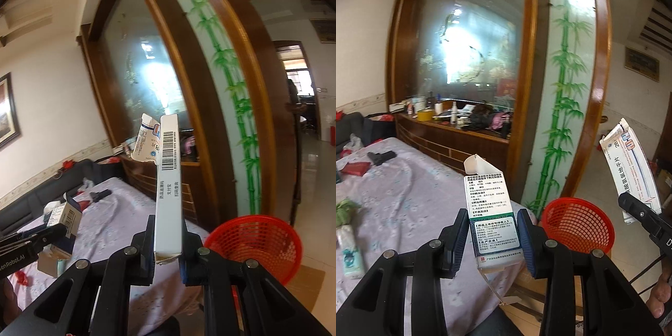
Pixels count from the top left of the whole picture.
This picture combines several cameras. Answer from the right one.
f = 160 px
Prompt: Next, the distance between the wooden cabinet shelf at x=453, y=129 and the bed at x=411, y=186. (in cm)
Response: 36 cm.

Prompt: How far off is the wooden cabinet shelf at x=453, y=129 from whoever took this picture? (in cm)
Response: 71 cm.

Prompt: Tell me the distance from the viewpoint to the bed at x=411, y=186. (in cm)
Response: 45 cm.

